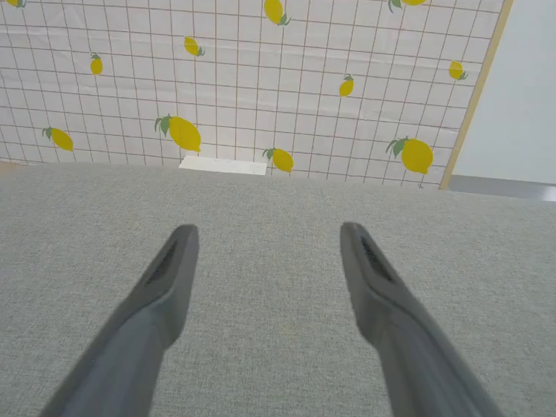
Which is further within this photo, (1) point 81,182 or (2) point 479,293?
(1) point 81,182

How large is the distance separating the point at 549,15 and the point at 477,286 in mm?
988

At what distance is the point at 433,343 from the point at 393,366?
0.011 m

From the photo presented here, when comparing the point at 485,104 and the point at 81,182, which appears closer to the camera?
the point at 81,182

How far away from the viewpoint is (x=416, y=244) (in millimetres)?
336

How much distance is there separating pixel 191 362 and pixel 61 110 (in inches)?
37.04

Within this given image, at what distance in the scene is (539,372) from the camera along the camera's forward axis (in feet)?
0.750

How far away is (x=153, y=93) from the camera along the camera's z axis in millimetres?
886

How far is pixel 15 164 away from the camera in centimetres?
99.7

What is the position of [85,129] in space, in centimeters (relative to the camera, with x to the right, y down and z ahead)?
(-51.9, -21.5, 94.6)

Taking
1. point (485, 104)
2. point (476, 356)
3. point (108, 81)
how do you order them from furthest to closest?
point (485, 104)
point (108, 81)
point (476, 356)

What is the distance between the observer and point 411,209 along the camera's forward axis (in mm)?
393

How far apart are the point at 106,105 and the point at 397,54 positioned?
28.11 inches

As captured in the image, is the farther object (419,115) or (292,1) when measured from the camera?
(419,115)

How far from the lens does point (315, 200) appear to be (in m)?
0.397

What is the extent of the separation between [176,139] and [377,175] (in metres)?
0.537

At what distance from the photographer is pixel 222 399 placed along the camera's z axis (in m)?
0.200

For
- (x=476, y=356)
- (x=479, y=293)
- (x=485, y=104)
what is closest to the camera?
(x=476, y=356)

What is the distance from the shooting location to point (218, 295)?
26.4 centimetres

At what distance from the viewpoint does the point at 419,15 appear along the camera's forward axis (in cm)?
78.3

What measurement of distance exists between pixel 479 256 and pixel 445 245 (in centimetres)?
2.9

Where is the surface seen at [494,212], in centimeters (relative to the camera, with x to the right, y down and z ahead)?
(23.2, 0.4, 40.5)

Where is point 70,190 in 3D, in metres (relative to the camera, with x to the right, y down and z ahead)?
(-0.232, -0.021, 0.390)
